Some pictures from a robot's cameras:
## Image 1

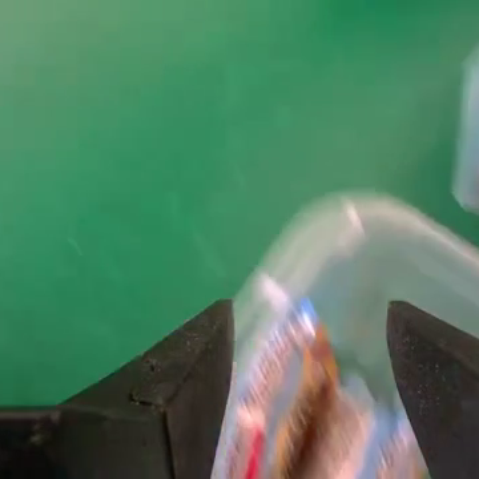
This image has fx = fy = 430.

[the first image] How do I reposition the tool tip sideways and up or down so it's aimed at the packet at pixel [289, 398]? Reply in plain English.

Correction is 0.4 cm left and 5.7 cm down.

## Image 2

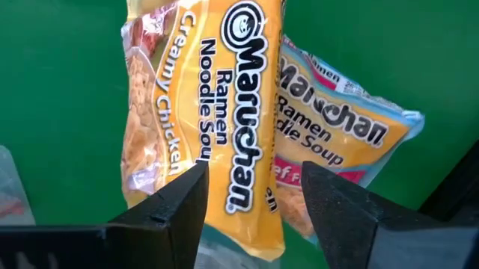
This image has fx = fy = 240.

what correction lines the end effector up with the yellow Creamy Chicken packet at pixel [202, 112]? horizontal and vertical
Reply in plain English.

About 2.9 cm left and 2.2 cm up.

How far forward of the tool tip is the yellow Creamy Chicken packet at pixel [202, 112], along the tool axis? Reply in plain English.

About 2.4 cm along the axis.

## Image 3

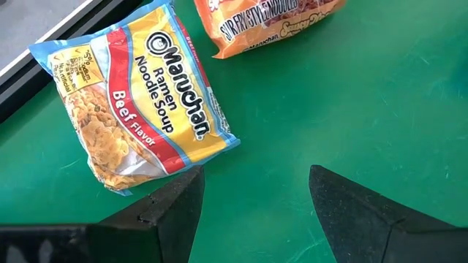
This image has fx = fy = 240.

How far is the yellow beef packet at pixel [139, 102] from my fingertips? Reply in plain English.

Something like 12.2 cm.

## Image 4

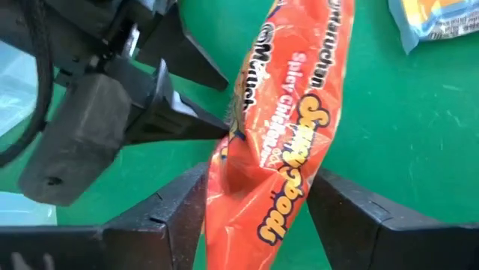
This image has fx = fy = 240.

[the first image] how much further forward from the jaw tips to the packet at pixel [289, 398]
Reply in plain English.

3.8 cm.

